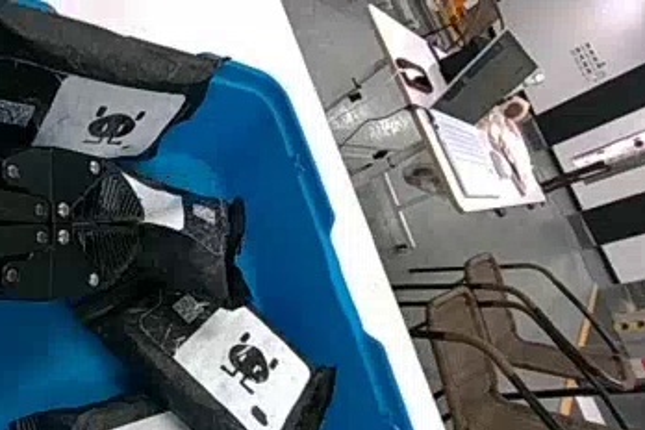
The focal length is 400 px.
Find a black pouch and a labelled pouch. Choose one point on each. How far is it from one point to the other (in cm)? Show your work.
Black pouch: at (50, 82), depth ≈ 16.4 cm
Labelled pouch: at (238, 384), depth ≈ 21.0 cm
Gap in the image plane ≈ 16.0 cm
Depth gap = 21.0 - 16.4 = 4.6 cm
Distance = sqrt(gap in the image plane^2 + depth gap^2) = sqrt(16.0^2 + 4.6^2) = 16.6 cm
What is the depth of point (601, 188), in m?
7.777
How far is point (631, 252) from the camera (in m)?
7.532
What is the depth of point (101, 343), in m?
0.217
